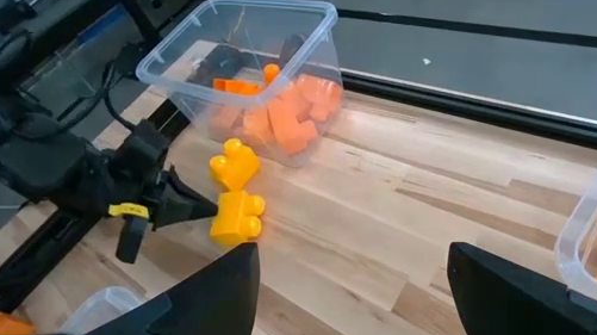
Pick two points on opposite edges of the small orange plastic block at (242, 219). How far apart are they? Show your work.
Physical span: about 5.9 cm
Endpoints: (218, 213), (261, 225)
Span in pixels = sqrt((261 - 218)^2 + (225 - 213)^2) = 45 px
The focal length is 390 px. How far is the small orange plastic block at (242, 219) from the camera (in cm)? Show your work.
Depth = focal length * physical span / span in pixels = 390 * 5.9 / 45 = 51.1 cm
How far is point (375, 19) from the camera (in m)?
2.294
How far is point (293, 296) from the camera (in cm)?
44.4
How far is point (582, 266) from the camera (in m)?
0.240
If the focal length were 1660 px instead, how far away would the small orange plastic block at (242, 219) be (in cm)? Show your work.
Depth = focal length * physical span / span in pixels = 1660 * 5.9 / 45 = 217.6 cm
